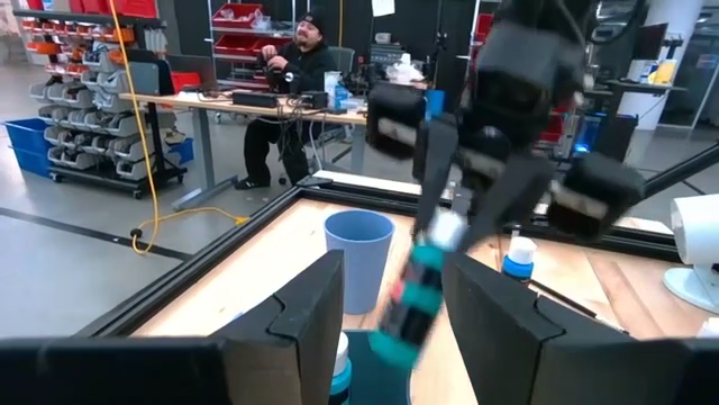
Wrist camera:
Estimate how far from the lens the surface at x=143, y=245 is. (in cm) Just the number.
216

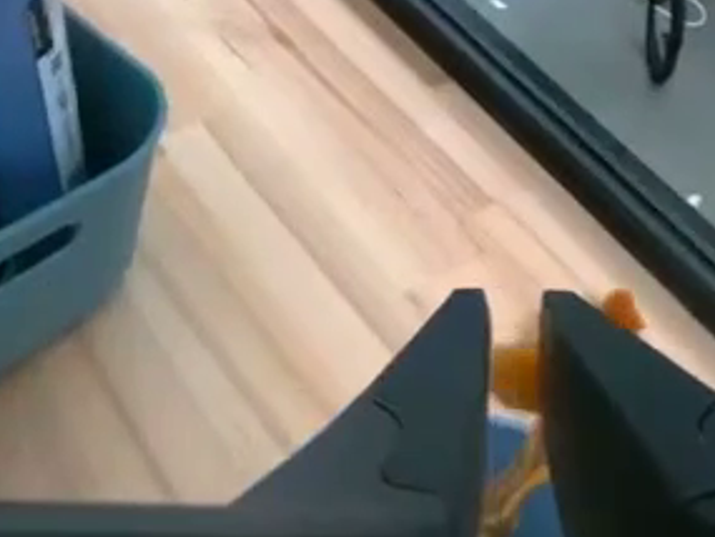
Estimate how far from the lens the surface at x=465, y=460 is. (in cm) Just the number.
7

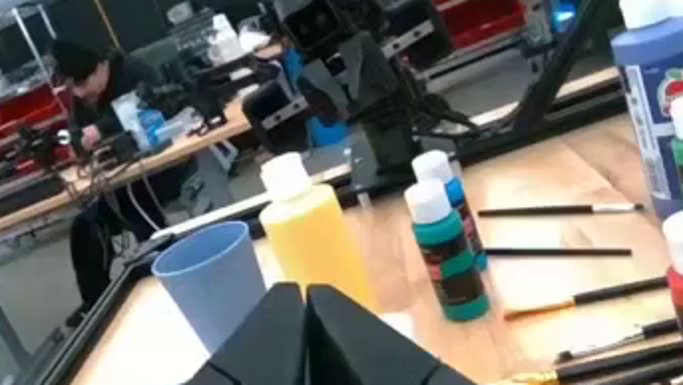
Estimate how far from the lens the surface at x=536, y=252 is. (in cm) Just the number.
53

